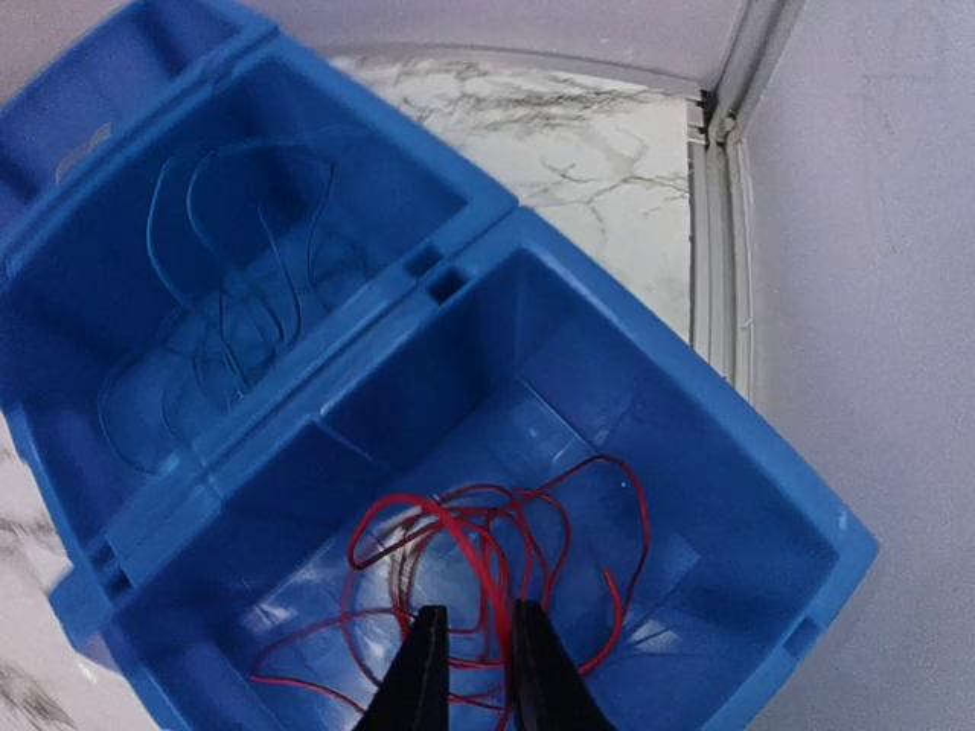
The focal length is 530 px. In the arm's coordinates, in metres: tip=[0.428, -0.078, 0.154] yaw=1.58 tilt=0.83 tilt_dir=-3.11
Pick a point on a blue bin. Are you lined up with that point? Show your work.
Blue bin: at (229, 247)
Going straight down, the gripper lands at: (483, 591)
Error right in the picture ≈ -0.136 m
Error up in the picture ≈ 0.170 m
Picture right, in the arm's axes = (cos(yaw), sin(yaw)) = (cos(1.58), sin(1.58)) = (-0.009, 1.000)
Picture up, in the arm's axes = (-sin(yaw), cos(yaw)) = (-1.000, -0.009)
Move = error right × picture right + error up × picture up = -0.136 × (-0.009, 1.000) + 0.170 × (-1.000, -0.009) = (-0.169, -0.138) m
Goal = tip + move = (0.428, -0.078) + (-0.169, -0.138) = (0.259, -0.216) m
Distance to move = √((-0.169)² + (-0.138)²) = 0.218 m
Lined up (within 0.02 m)? 0.218 ≥ 0.02, so no
